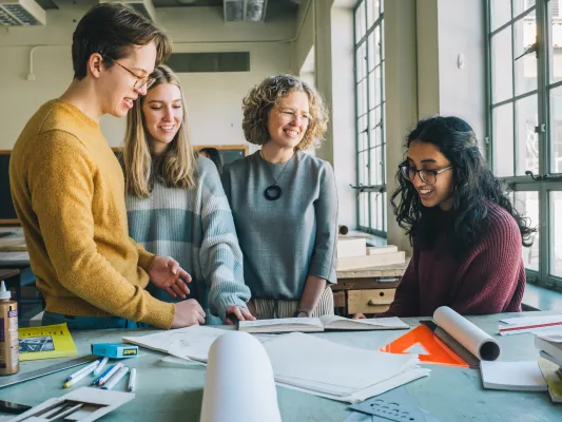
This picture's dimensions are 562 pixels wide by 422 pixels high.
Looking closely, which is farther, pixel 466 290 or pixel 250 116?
pixel 250 116

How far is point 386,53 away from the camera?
147 inches

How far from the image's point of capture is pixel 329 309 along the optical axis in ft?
7.17

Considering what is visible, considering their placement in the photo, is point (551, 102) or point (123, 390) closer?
point (123, 390)

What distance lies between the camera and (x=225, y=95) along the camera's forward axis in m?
8.12

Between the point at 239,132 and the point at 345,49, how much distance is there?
2525mm

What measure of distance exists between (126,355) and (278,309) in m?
0.85

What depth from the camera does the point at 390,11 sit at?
362 cm

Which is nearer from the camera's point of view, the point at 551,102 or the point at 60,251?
the point at 60,251

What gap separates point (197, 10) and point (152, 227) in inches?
274

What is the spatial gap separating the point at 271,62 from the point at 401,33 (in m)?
4.96

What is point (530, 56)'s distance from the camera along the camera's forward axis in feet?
8.80

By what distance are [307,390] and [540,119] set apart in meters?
2.02

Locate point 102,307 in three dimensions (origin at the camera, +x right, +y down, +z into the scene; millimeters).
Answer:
(-417, 226, 1336)

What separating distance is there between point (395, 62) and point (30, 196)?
2.69 meters

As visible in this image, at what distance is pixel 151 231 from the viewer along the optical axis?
176 cm

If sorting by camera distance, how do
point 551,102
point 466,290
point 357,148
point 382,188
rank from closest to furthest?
point 466,290
point 551,102
point 382,188
point 357,148

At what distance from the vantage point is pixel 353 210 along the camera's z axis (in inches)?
240

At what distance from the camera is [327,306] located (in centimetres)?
216

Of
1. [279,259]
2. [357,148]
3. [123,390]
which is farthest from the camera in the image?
[357,148]

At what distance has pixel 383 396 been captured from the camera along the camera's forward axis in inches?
39.8

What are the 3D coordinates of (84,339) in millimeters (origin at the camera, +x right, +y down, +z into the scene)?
(-483, 315, 1403)

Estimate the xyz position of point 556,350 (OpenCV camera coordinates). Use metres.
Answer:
(0.49, 0.25, 1.03)
